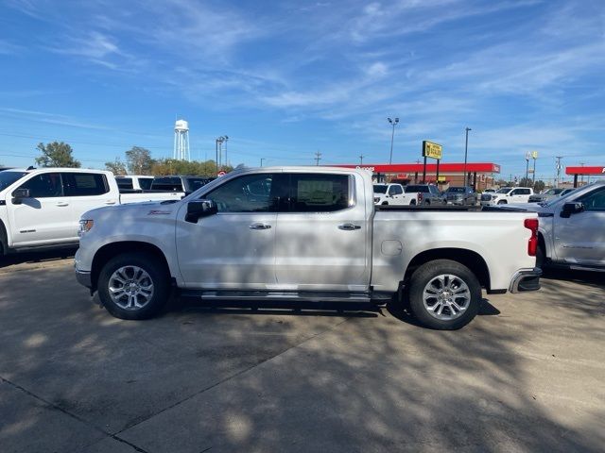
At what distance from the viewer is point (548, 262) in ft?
26.7

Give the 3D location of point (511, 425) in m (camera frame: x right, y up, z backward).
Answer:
(1.53, -1.46, -3.50)

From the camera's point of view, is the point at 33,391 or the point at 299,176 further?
the point at 299,176

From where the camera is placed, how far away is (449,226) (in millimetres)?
5426

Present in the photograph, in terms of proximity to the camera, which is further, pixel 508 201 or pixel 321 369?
pixel 508 201

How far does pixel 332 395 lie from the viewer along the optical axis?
155 inches

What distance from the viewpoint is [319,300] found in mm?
5547

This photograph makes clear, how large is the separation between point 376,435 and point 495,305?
4173 mm

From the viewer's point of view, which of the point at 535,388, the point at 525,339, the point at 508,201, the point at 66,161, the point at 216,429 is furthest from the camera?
the point at 66,161

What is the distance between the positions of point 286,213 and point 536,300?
4137 millimetres

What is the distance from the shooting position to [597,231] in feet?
25.2

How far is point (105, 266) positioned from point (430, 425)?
4163mm

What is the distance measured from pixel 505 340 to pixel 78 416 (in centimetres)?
430

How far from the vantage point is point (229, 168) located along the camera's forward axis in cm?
7462

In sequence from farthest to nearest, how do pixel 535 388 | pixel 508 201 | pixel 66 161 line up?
pixel 66 161, pixel 508 201, pixel 535 388

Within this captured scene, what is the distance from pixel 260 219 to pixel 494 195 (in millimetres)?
34015

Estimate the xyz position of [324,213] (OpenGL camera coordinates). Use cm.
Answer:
(26, 15, -558)

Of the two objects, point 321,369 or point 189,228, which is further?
point 189,228

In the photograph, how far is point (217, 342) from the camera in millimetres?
5129

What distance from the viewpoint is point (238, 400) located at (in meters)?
3.83

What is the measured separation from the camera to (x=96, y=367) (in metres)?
4.44

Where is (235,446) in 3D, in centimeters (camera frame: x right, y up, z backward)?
(-44, -147, -319)

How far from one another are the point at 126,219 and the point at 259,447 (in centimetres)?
353
